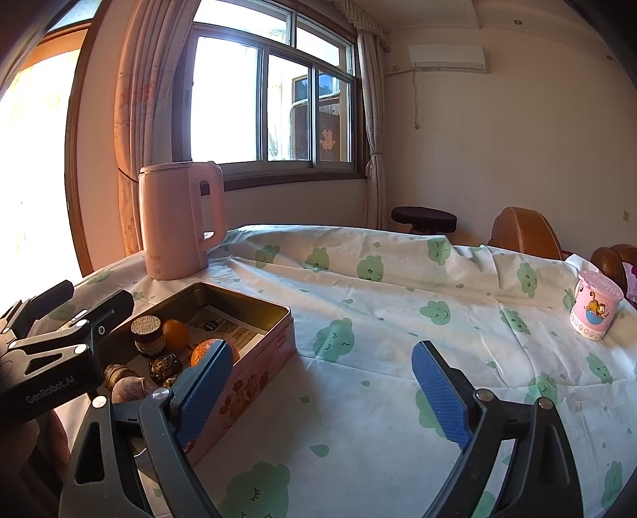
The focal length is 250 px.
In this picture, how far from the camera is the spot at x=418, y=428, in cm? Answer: 15.2 cm
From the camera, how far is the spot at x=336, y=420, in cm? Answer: 16.6 cm
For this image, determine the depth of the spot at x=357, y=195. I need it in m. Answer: 2.192 m
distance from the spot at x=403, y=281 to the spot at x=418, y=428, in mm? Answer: 250 mm
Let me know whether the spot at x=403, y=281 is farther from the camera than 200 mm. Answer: Yes
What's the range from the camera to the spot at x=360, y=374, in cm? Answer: 21.2 cm
